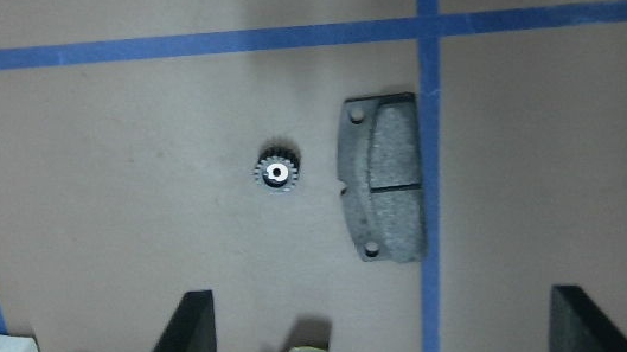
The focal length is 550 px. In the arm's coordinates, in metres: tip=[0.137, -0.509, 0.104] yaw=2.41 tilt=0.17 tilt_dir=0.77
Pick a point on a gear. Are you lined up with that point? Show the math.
Gear: pixel (276, 171)
Spot straight below the gripper: (365, 161)
Gap right in the image ≈ -0.044 m
Gap up in the image ≈ -0.006 m
Image right, in the arm's axes = (cos(yaw), sin(yaw)) = (cos(2.41), sin(2.41)) = (-0.744, 0.668)
Image up, in the arm's axes = (-sin(yaw), cos(yaw)) = (-0.668, -0.744)
Move = gap right × image right + gap up × image up = -0.044 × (-0.744, 0.668) + (-0.006) × (-0.668, -0.744) = (0.037, -0.025) m
Target = tip + move = (0.137, -0.509) + (0.037, -0.025) = (0.174, -0.534) m
Distance to move = √(0.037² + (-0.025)²) = 0.045 m
Lined up (within 0.02 m)? 0.045 ≥ 0.02, so no
